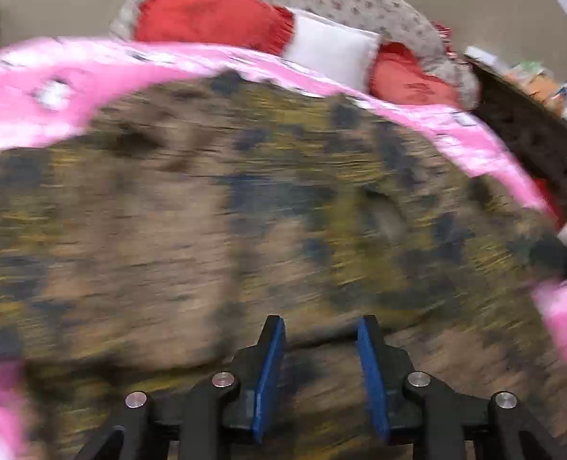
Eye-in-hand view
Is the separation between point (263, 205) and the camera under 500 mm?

yes

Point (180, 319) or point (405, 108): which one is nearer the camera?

point (180, 319)

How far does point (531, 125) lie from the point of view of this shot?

822 mm

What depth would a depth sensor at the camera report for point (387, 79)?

783 mm

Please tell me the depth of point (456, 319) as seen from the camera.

190 mm

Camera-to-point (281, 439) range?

103 mm

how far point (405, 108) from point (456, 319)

468 mm

